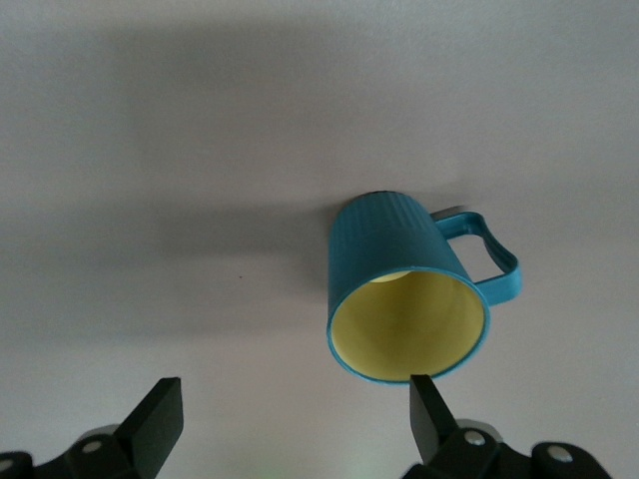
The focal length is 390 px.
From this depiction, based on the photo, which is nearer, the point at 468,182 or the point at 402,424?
the point at 468,182

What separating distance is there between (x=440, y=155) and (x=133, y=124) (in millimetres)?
196

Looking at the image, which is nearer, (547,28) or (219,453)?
(547,28)

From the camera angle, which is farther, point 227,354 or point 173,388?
point 227,354

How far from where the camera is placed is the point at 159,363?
0.34m

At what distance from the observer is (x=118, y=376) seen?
354 millimetres

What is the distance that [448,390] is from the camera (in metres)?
0.36

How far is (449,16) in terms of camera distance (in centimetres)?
21.1

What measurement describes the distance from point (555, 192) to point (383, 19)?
162 mm

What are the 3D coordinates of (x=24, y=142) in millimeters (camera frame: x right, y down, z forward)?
(-192, -64, 246)

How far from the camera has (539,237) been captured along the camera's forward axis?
0.915 ft

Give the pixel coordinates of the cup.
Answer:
[404, 304]

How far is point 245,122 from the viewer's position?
0.24 m

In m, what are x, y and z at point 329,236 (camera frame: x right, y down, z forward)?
(0.006, -0.004, 0.278)

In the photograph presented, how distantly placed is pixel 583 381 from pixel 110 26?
1.511 feet

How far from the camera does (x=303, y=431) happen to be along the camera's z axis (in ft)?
1.29

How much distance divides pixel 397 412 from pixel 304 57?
0.33m

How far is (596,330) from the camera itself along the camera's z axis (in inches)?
12.73
